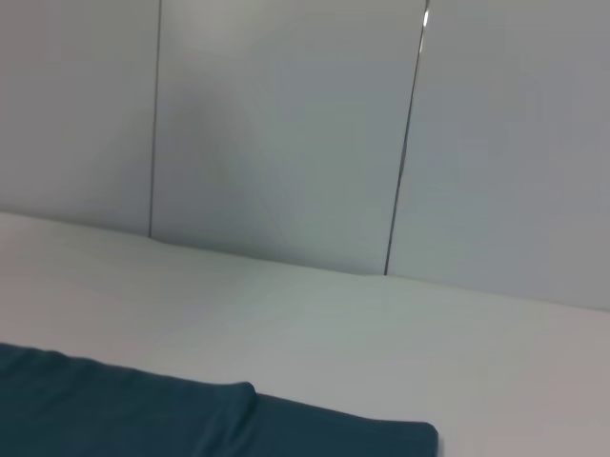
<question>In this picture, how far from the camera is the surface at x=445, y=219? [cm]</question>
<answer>84.8 cm</answer>
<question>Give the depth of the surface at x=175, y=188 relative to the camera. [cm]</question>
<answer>92.2 cm</answer>
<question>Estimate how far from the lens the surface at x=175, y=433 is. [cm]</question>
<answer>43.6 cm</answer>
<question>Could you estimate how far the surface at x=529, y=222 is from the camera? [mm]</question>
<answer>824 mm</answer>
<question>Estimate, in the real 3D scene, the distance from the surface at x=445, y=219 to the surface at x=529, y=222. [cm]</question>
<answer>11.5 cm</answer>
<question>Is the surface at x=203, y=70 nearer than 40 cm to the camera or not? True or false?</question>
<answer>False</answer>
